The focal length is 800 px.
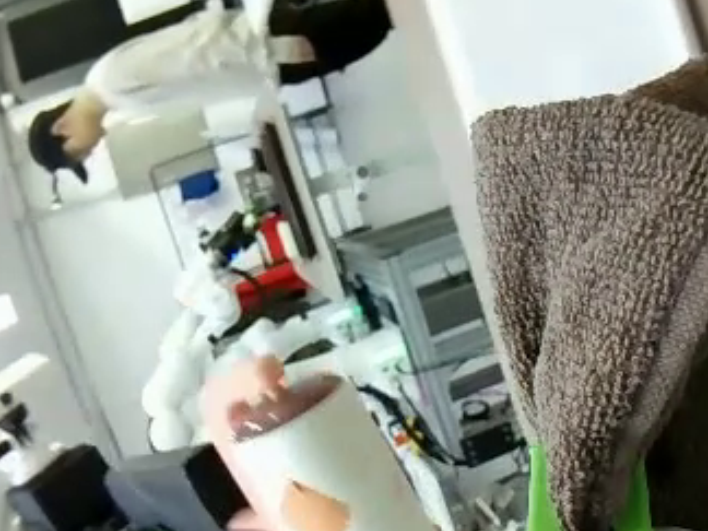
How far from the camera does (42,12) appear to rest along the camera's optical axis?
5019 millimetres

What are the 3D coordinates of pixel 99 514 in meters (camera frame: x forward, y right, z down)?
(0.382, -0.132, 0.126)

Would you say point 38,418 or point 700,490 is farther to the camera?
point 38,418

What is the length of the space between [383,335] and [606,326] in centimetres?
201.1

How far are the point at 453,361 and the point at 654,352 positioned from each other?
6.413ft

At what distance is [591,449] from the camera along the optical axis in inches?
4.36

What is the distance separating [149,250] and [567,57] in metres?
5.065

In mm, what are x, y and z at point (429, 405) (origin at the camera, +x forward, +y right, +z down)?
(2044, 193, 364)

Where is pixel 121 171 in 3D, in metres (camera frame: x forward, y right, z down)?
(5.083, -1.538, -0.611)

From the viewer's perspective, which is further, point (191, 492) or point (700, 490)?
point (191, 492)

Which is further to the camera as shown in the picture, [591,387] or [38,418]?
[38,418]

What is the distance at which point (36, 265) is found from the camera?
5080 mm

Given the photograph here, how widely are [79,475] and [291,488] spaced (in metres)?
0.214

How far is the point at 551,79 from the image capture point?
33.8 cm

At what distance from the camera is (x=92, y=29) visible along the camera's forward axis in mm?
5170

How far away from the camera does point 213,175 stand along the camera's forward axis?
17.276 feet

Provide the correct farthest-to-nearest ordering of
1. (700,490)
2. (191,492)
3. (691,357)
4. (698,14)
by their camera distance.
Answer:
(698,14)
(191,492)
(700,490)
(691,357)

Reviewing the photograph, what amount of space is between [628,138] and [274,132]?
1.930 metres

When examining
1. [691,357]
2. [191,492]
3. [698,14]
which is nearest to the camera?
[691,357]

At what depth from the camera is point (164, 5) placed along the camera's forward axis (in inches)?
178.73

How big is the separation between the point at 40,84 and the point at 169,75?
3487 millimetres

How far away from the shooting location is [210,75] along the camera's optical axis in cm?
210.6

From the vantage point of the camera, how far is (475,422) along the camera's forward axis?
2.084 meters
